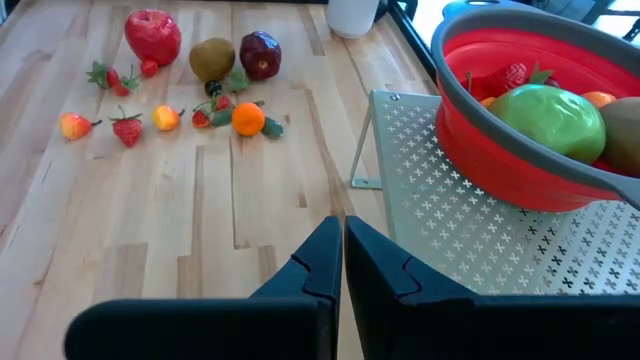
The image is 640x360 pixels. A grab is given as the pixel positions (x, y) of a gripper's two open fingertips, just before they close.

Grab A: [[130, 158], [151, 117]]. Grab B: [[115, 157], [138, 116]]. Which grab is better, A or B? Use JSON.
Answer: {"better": "B", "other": "slips"}

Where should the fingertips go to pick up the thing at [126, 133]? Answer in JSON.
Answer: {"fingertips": [[109, 143], [152, 129]]}

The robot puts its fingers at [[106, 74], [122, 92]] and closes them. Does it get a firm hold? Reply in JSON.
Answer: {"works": false, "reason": "finger_hits_object"}

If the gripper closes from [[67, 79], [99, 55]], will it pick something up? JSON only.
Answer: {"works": false, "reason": "misses"}

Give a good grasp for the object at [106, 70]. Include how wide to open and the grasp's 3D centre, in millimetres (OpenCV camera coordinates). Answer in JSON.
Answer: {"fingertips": [[104, 91], [121, 74]], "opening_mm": 43, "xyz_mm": [-299, -142, 473]}

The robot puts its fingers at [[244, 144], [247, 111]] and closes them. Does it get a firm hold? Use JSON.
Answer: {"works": true}

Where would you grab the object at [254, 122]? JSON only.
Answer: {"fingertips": [[229, 123], [269, 129]]}

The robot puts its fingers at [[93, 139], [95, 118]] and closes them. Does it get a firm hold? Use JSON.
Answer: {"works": false, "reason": "slips"}

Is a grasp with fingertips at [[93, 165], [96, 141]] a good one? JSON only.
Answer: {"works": false, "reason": "misses"}

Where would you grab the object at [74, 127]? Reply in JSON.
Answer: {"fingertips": [[45, 129], [108, 125]]}

